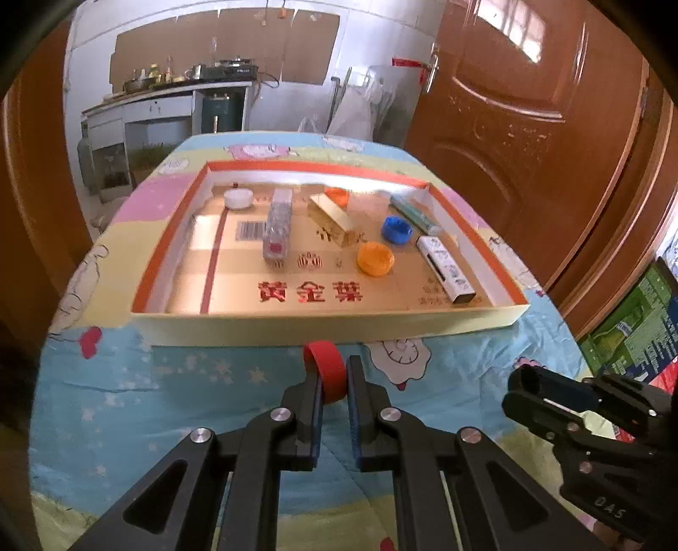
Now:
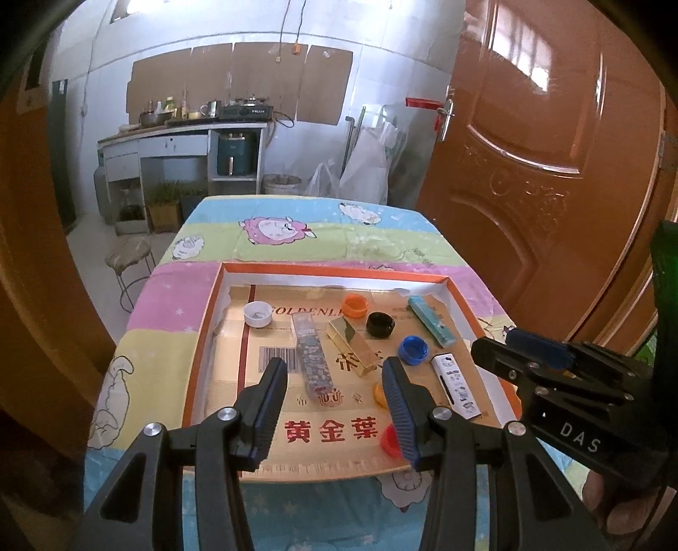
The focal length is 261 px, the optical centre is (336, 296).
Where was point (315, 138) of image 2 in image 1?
[301, 98]
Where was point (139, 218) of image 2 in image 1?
[123, 183]
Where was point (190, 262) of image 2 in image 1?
[175, 174]
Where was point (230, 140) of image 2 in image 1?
[215, 100]
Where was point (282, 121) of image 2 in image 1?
[267, 81]
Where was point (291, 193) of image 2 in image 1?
hidden
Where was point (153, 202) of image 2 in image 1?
[137, 166]
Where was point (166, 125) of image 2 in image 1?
[151, 89]
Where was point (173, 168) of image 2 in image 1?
[158, 132]
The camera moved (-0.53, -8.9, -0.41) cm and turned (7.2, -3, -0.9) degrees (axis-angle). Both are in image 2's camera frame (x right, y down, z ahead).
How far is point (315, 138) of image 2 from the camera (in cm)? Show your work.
Same point in image 1: (301, 98)
Lens distortion: too large to triangulate
Depth ≈ 169.1 cm
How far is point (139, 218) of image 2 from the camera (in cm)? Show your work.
Same point in image 1: (123, 183)
Lens distortion: too large to triangulate
Depth ≈ 142.7 cm
